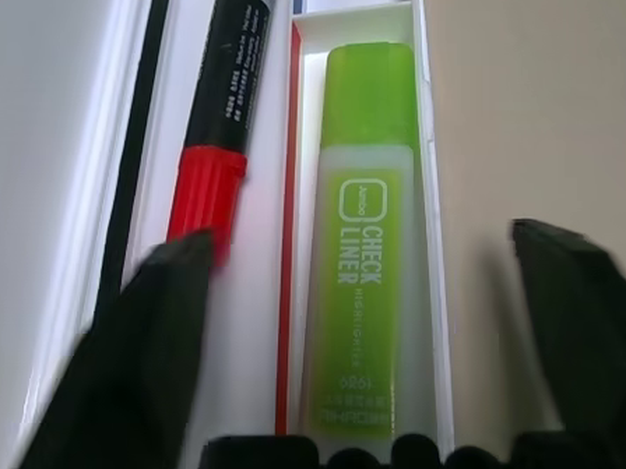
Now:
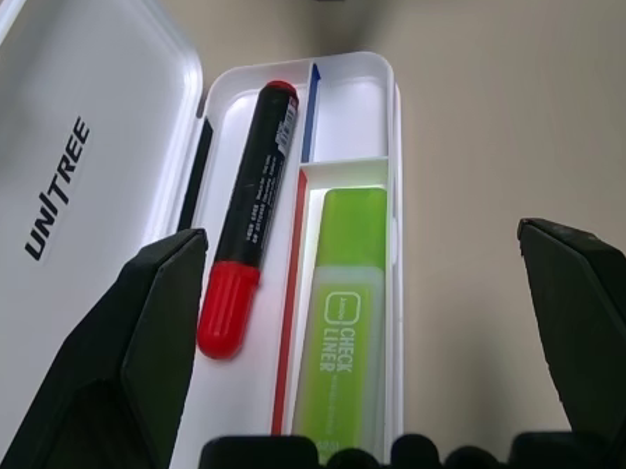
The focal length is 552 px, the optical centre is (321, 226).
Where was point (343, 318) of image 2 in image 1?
[364, 214]
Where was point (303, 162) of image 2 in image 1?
[296, 13]
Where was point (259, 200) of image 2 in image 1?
[239, 65]
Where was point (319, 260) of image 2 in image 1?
[326, 139]
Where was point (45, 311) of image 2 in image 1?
out of view
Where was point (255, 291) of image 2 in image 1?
[241, 183]
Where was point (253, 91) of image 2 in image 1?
out of view
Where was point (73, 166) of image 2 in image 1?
out of view
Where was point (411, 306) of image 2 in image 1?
[448, 196]
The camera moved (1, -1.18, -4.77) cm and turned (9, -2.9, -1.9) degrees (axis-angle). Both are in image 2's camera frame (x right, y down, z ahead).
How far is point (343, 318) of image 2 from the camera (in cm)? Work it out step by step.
Same point in image 1: (364, 214)
Lens distortion: small
Without the rotation = (364, 214) rotated by (-9, 2.9, 1.9) degrees = (392, 303)
Disparity in x = 392 - 343 = 49 px
Pixels from centre = 392 - 321 = 71 px
Depth = (focal length * move right - pixels from centre * move ahead) / disparity = (552 * 1 - 71 * (-4.77)) / 49 = (552 - (-338.67)) / 49 = 890.67 / 49 = 18.2 cm
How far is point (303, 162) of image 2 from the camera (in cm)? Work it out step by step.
Same point in image 1: (296, 13)
Lens distortion: small
Without the rotation = (296, 13) rotated by (-9, 2.9, 1.9) degrees = (330, 108)
Disparity in y = 108 - 162 = -54 px
Pixels from centre = 108 - 226 = -118 px
Depth = (focal length * move down - pixels from centre * move ahead) / disparity = (552 * (-1.18) - (-118) * (-4.77)) / (-54) = (-651.36 - 562.86) / (-54) = -1214.22 / (-54) = 22.5 cm
